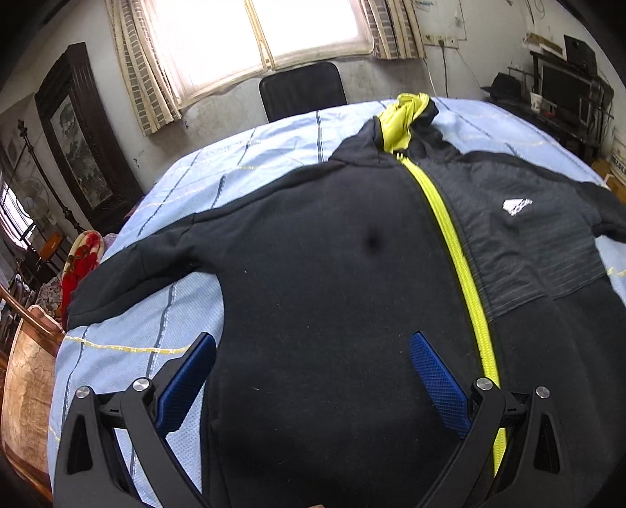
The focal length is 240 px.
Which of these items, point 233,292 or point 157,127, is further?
point 157,127

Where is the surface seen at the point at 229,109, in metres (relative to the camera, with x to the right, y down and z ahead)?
(-0.470, -0.874, 1.075)

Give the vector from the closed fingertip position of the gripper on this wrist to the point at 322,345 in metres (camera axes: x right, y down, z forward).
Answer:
(0.005, 0.014, 0.011)

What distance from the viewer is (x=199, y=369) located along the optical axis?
0.09m

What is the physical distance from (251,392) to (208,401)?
3.3 centimetres

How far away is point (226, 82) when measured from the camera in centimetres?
95.4

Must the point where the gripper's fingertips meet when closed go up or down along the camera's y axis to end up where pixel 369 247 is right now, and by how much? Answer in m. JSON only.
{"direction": "up", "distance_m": 0.049}

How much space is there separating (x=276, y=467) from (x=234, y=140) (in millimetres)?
627

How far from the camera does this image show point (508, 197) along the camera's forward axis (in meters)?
0.18

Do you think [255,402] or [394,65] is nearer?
[255,402]

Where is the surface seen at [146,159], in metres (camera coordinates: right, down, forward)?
(-1.109, -0.704, 1.189)

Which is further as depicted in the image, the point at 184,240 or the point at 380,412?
the point at 184,240

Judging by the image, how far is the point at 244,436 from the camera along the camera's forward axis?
10.9 centimetres

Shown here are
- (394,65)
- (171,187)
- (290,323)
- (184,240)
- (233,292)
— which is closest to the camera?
(290,323)

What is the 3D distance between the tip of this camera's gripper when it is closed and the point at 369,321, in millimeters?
37

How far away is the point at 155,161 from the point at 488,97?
212.9cm

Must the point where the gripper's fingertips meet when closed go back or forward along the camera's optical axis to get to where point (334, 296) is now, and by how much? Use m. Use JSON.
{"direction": "forward", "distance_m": 0.031}

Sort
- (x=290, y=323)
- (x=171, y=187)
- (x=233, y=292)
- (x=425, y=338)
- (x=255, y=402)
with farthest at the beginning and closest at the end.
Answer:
1. (x=171, y=187)
2. (x=233, y=292)
3. (x=290, y=323)
4. (x=255, y=402)
5. (x=425, y=338)

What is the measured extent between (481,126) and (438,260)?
406mm

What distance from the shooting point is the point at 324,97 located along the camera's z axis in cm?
102.3

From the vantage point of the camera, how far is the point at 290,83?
0.97 m

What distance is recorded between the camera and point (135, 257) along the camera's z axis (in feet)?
0.73

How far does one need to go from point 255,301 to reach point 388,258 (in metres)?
0.10

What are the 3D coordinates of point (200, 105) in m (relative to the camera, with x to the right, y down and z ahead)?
(-0.648, -0.914, 1.035)

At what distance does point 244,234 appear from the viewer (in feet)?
0.72

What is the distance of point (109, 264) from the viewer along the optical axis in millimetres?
247

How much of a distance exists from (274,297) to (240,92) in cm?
133.2
